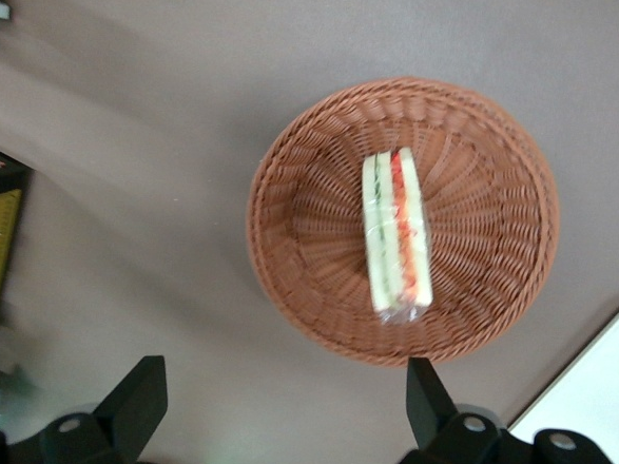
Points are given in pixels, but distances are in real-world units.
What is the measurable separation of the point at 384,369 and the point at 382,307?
0.697 ft

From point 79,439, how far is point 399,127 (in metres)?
0.363

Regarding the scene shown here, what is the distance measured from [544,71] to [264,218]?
0.300 metres

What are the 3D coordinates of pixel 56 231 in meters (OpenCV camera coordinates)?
(-0.314, -0.001, 0.513)

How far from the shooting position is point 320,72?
402mm

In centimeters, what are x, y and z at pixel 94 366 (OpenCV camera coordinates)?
(-30.2, 18.9, 58.0)

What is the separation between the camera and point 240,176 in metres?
0.452

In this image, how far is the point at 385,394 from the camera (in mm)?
521

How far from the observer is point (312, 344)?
1.680 feet

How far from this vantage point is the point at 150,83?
433 mm

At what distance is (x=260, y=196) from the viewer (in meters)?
0.396

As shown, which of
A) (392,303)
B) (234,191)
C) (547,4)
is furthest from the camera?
(234,191)

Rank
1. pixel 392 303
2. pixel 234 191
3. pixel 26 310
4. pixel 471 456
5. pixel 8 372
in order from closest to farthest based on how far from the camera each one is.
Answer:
pixel 471 456 < pixel 392 303 < pixel 234 191 < pixel 26 310 < pixel 8 372

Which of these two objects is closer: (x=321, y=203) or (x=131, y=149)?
(x=321, y=203)

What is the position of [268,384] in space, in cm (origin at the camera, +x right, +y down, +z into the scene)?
(-5.4, 20.2, 54.4)

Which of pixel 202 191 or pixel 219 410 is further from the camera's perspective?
pixel 219 410

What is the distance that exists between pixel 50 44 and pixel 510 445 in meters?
0.529

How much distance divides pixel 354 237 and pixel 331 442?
0.309 m

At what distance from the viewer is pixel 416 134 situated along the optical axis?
15.52 inches

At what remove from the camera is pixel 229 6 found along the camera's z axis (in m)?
0.396

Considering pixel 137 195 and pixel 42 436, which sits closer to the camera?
pixel 42 436

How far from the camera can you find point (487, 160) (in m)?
0.392

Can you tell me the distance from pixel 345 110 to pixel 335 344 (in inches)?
9.60
